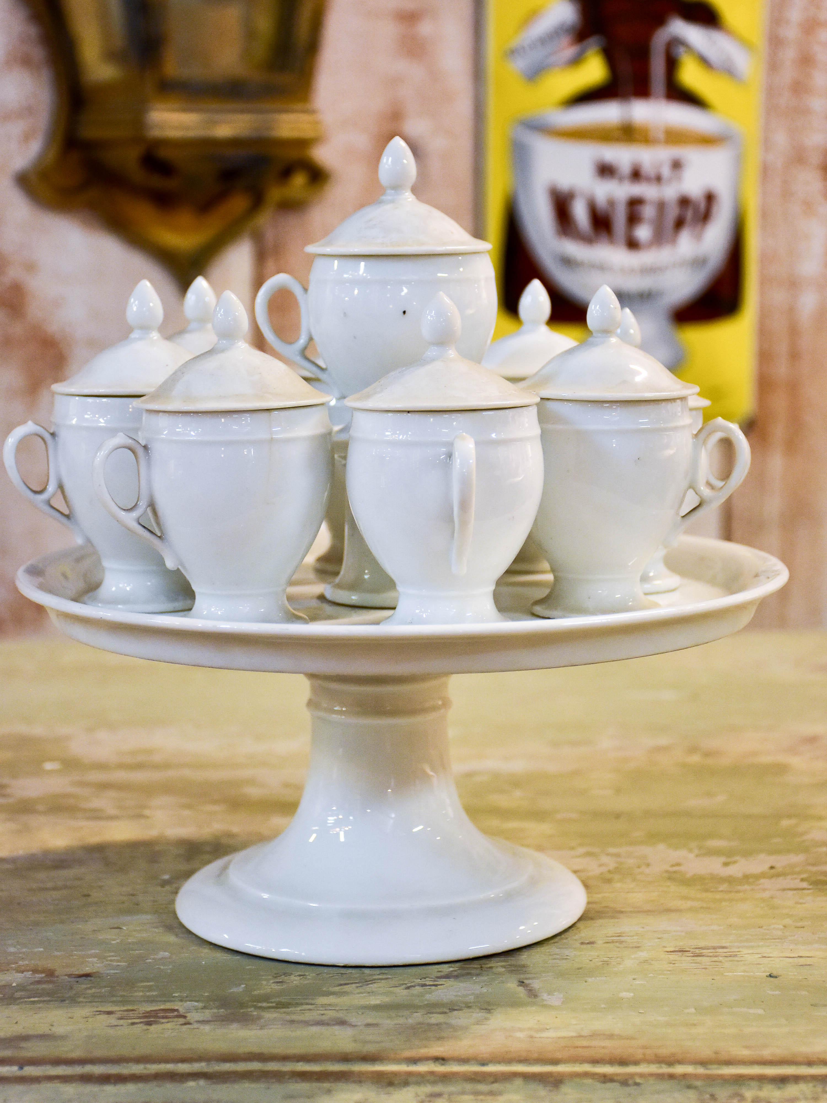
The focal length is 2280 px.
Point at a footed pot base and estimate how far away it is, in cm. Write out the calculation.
Pixel: (591, 597)
Endpoints: (535, 601), (653, 601)
Size in pixels = 653 − 535 = 118 px
True size ≈ 3.8 cm
Depth = focal length × true size / size in pixels = 2280 × 3.8 / 118 = 73.4 cm
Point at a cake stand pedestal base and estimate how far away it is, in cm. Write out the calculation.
Pixel: (381, 852)
Endpoints: (182, 888), (572, 875)
Size in pixels = √((572 − 182)² + (888 − 875)²) = 390 px
True size ≈ 13.3 cm
Depth = focal length × true size / size in pixels = 2280 × 13.3 / 390 = 77.8 cm
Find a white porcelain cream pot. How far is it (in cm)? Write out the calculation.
Pixel: (611, 466)
Endpoints: (598, 613), (611, 291)
Size in pixels = √((611 − 598)² + (613 − 291)²) = 322 px
True size ≈ 10.3 cm
Depth = focal length × true size / size in pixels = 2280 × 10.3 / 322 = 72.9 cm
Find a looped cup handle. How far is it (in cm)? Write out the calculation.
Pixel: (462, 500)
Endpoints: (460, 574), (464, 433)
Size in pixels = √((464 − 460)² + (574 − 433)²) = 141 px
True size ≈ 4.2 cm
Depth = focal length × true size / size in pixels = 2280 × 4.2 / 141 = 67.9 cm
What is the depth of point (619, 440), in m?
0.719
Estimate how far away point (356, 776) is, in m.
0.786
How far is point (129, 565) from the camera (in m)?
0.753
